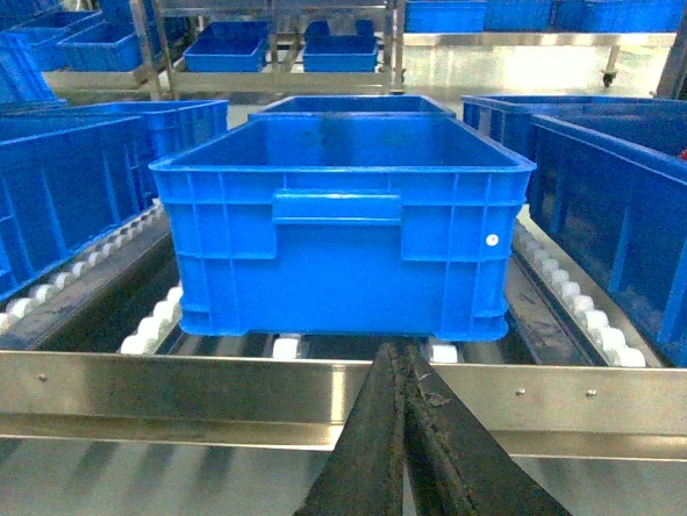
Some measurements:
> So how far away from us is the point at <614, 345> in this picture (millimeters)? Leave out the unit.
435
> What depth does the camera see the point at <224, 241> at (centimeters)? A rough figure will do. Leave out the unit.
40
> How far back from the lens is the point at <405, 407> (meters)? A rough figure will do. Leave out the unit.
0.08
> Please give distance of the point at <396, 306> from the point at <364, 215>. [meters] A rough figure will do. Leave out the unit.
0.10
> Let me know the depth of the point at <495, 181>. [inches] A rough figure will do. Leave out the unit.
15
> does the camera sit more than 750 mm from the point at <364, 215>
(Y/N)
N
